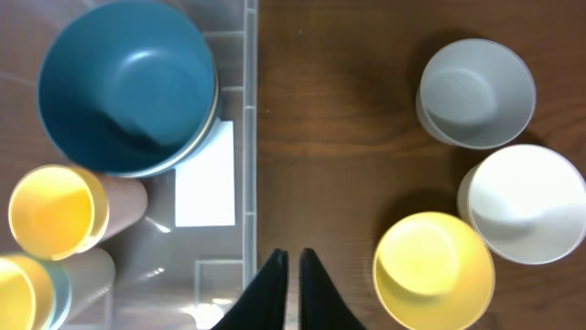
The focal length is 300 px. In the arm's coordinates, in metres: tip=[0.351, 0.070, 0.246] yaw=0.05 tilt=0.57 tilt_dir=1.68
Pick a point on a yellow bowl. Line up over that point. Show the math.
Yellow bowl: pixel (432, 265)
Going straight down, the gripper lands at: (298, 225)
Offset right in the image ≈ 0.153 m
Offset up in the image ≈ -0.043 m
Image right, in the arm's axes = (cos(yaw), sin(yaw)) = (cos(0.05), sin(0.05)) = (0.999, 0.050)
Image up, in the arm's axes = (-sin(yaw), cos(yaw)) = (-0.050, 0.999)
Move = offset right · image right + offset up · image up = 0.153 · (0.999, 0.050) + (-0.043) · (-0.050, 0.999) = (0.155, -0.035) m
Target = tip + move = (0.351, 0.070) + (0.155, -0.035) = (0.506, 0.035) m
Length of the move = √(0.155² + (-0.035)²) = 0.159 m
Lined up before moving (within 0.02 m)? 0.159 ≥ 0.02, so no
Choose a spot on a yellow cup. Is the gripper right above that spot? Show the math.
Yellow cup: pixel (58, 209)
Going straight down, the gripper lands at: (298, 225)
Offset right in the image ≈ -0.215 m
Offset up in the image ≈ 0.016 m
Image right, in the arm's axes = (cos(yaw), sin(yaw)) = (cos(0.05), sin(0.05)) = (0.999, 0.050)
Image up, in the arm's axes = (-sin(yaw), cos(yaw)) = (-0.050, 0.999)
Move = offset right · image right + offset up · image up = -0.215 · (0.999, 0.050) + 0.016 · (-0.050, 0.999) = (-0.216, 0.005) m
Target = tip + move = (0.351, 0.070) + (-0.216, 0.005) = (0.135, 0.075) m
Length of the move = √((-0.216)² + 0.005²) = 0.216 m
Lined up (within 0.02 m)? 0.216 ≥ 0.02, so no
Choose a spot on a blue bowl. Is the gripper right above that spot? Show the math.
Blue bowl: pixel (129, 81)
Going straight down, the gripper lands at: (298, 225)
Offset right in the image ≈ -0.193 m
Offset up in the image ≈ 0.160 m
Image right, in the arm's axes = (cos(yaw), sin(yaw)) = (cos(0.05), sin(0.05)) = (0.999, 0.050)
Image up, in the arm's axes = (-sin(yaw), cos(yaw)) = (-0.050, 0.999)
Move = offset right · image right + offset up · image up = -0.193 · (0.999, 0.050) + 0.160 · (-0.050, 0.999) = (-0.201, 0.150) m
Target = tip + move = (0.351, 0.070) + (-0.201, 0.150) = (0.150, 0.220) m
Length of the move = √((-0.201)² + 0.150²) = 0.251 m
Lined up (within 0.02 m)? 0.251 ≥ 0.02, so no
